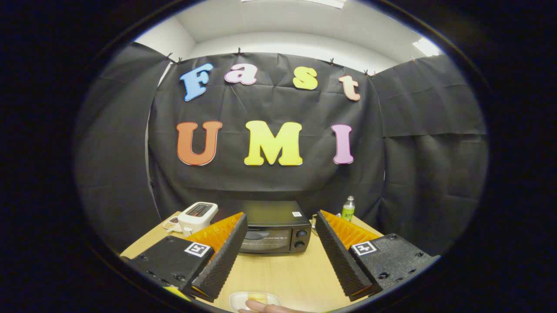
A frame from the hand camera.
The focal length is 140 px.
**Question:** quick q: the toaster oven @ <274, 228> under 0.8 metres from the cam?
[a] No
[b] Yes
**Answer:** b

**Question:** Checking: how far is the small dish @ <171, 224> from my camera right now?
[a] 0.25 metres
[b] 0.13 metres
[c] 0.49 metres
[d] 0.06 metres
**Answer:** c

**Question:** Determine whether point <327, 153> is positioned farther from the camera than the white toaster @ <197, 216>.
[a] No
[b] Yes
**Answer:** b

**Question:** Is it more than 2 metres from the camera to point <304, 130>?
[a] No
[b] Yes
**Answer:** a

